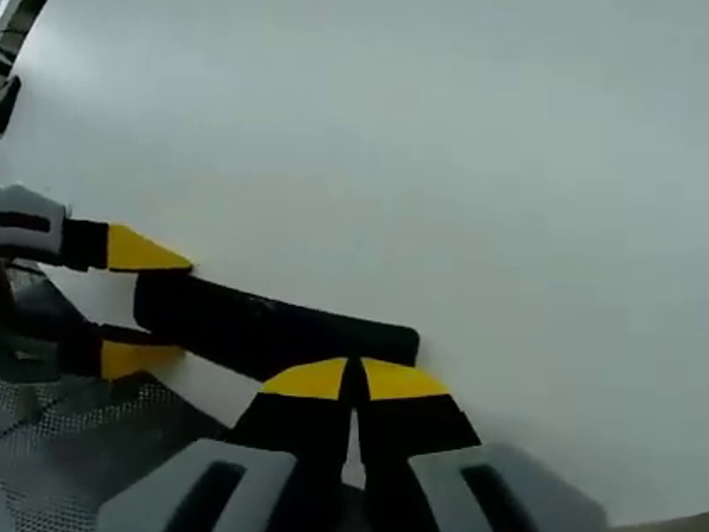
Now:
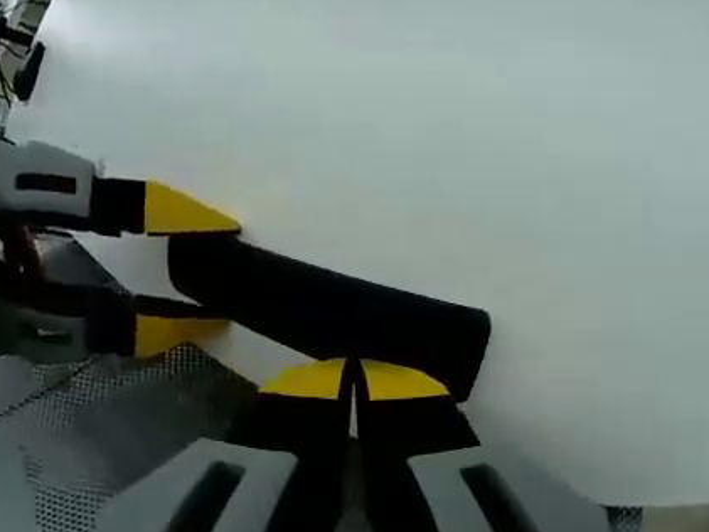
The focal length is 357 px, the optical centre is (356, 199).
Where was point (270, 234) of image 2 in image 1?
[219, 273]
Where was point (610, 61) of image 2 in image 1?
[536, 103]
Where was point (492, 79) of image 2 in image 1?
[419, 128]
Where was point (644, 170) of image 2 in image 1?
[569, 206]
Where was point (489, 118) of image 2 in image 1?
[415, 165]
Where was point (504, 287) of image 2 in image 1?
[430, 320]
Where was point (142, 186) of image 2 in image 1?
[106, 227]
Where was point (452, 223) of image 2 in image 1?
[380, 262]
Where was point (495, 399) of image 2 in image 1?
hidden
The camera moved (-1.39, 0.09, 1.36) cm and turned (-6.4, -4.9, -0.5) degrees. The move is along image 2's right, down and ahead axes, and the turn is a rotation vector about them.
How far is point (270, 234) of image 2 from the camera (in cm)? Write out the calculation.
Match in image 1: (219, 273)
Lens distortion: too large to triangulate
Depth ≈ 15.8 cm
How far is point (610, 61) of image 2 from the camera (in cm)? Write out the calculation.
Match in image 1: (536, 103)
Lens distortion: too large to triangulate
Depth ≈ 10.9 cm
